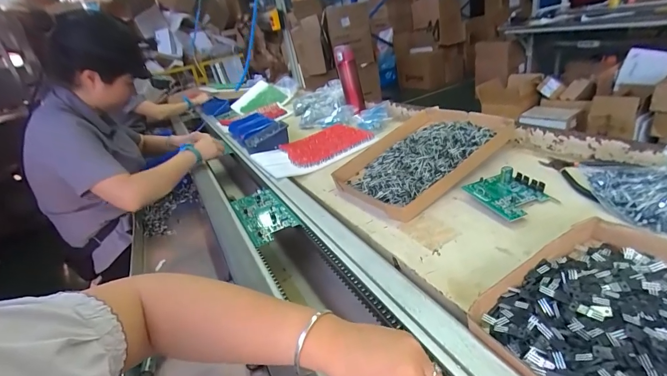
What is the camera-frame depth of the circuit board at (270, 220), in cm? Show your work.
Edge pixels: (245, 196), (271, 241)
Actual span parallel to the image plane ≈ 10.7 cm
Apparent span = sqrt((271 - 245)^2 + (241 - 196)^2) = 52 px
Focal length ≈ 340 px
Distance = focal length * actual span / apparent span = 340 * 10.7 / 52 = 70.0 cm
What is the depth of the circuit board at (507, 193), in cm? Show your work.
Edge pixels: (462, 187), (552, 198)
Actual span parallel to the image plane ≈ 14.4 cm
Apparent span = sqrt((552 - 462)^2 + (198 - 187)^2) = 91 px
Distance = focal length * actual span / apparent span = 340 * 14.4 / 91 = 53.8 cm
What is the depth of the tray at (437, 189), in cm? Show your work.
Edge pixels: (331, 176), (514, 126)
Actual span parallel to the image plane ≈ 39.3 cm
Apparent span = sqrt((514 - 331)^2 + (176 - 126)^2) = 190 px
Distance = focal length * actual span / apparent span = 340 * 39.3 / 190 = 70.3 cm
